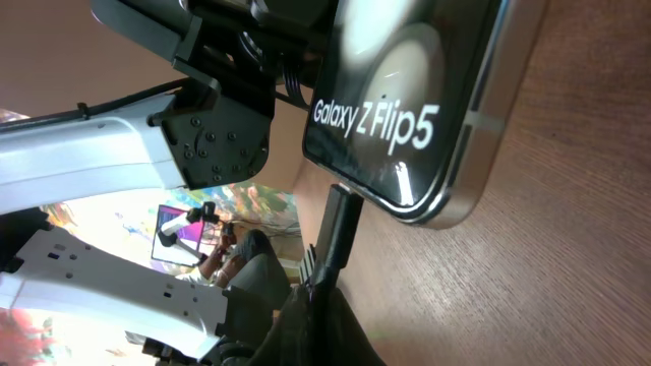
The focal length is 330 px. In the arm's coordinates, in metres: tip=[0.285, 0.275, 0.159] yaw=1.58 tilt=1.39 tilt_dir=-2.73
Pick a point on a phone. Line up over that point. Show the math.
Phone: pixel (423, 66)
Going straight down, the gripper lands: right of the picture
Gap right in the picture ≈ 0.067 m (measured parallel to the ground, though from here the point appears left of the landing spot)
Gap up in the picture ≈ 0.013 m
Picture right, in the arm's axes = (cos(yaw), sin(yaw)) = (cos(1.58), sin(1.58)) = (-0.009, 1.000)
Picture up, in the arm's axes = (-sin(yaw), cos(yaw)) = (-1.000, -0.009)
Move = gap right * picture right + gap up * picture up = 0.067 * (-0.009, 1.000) + 0.013 * (-1.000, -0.009) = (-0.014, 0.067) m
New position = tip + move = (0.285, 0.275) + (-0.014, 0.067) = (0.271, 0.342) m
Distance to move = sqrt((-0.014)^2 + 0.067^2) = 0.068 m
Lined up already (within 0.02 m)? 0.068 >= 0.02, so no
